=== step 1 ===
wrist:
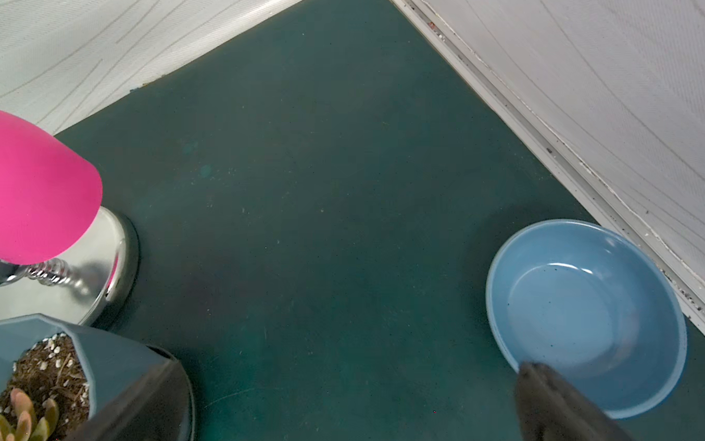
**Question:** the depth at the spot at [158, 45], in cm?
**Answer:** 43.9

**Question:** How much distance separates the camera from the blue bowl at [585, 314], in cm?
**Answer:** 28.5

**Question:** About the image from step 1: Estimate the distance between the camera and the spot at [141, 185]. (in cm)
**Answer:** 39.7

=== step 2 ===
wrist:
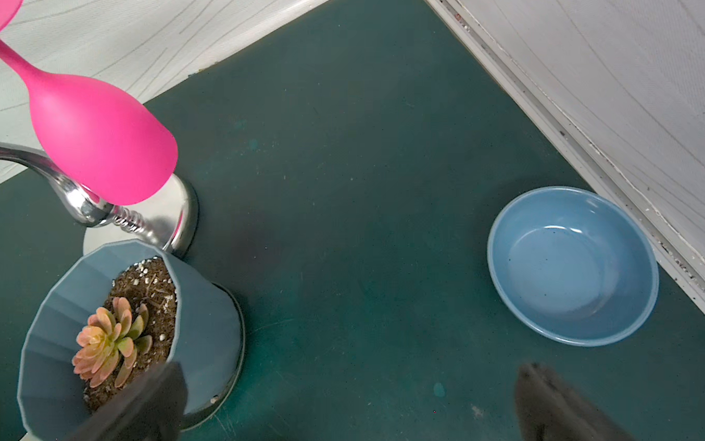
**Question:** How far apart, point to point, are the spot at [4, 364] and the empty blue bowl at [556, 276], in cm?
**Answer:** 61.4

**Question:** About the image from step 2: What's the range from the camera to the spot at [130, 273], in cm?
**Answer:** 31.2

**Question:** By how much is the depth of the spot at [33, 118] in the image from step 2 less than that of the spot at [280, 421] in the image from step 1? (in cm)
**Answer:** 6.6

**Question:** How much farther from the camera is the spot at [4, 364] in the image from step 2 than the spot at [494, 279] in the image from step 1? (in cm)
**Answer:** 13.9

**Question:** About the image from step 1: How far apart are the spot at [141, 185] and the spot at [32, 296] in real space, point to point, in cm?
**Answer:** 14.2

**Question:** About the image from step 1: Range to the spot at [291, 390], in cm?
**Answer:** 30.2

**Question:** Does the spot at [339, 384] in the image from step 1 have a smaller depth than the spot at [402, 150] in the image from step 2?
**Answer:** Yes

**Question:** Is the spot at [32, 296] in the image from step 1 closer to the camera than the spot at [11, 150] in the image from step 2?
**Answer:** No

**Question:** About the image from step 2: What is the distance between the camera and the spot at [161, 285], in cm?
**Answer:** 30.2

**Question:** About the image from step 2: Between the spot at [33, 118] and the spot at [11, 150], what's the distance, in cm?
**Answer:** 8.6

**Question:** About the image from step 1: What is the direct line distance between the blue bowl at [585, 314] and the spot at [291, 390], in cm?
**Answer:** 23.8

